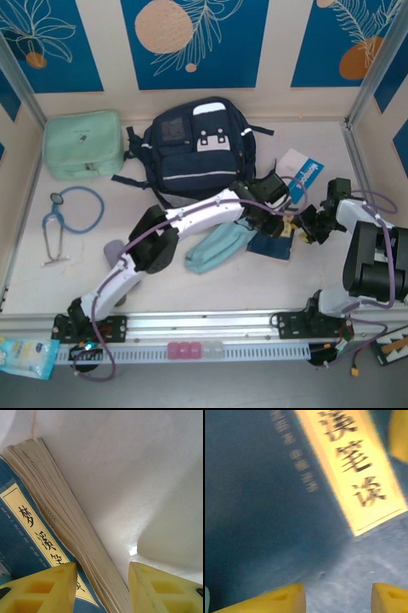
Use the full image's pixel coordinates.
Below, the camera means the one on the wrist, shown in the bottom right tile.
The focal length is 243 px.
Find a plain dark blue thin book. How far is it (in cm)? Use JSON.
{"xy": [229, 481], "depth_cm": 10.4}
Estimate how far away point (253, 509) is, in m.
0.11
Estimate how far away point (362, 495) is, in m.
0.12
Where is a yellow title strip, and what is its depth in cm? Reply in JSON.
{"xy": [340, 438], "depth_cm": 11.3}
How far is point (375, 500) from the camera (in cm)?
12.2
